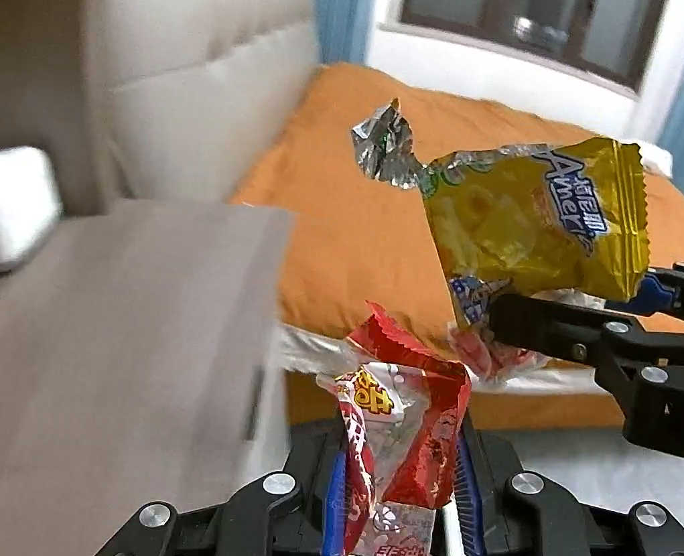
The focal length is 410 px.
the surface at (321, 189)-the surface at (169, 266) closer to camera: the surface at (169, 266)
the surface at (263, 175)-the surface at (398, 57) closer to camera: the surface at (263, 175)
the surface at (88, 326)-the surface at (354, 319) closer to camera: the surface at (88, 326)
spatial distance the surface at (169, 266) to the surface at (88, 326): 8.9 cm
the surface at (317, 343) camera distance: 72.7 cm
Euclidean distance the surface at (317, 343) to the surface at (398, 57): 199.2 cm
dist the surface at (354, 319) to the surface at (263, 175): 41.0 cm
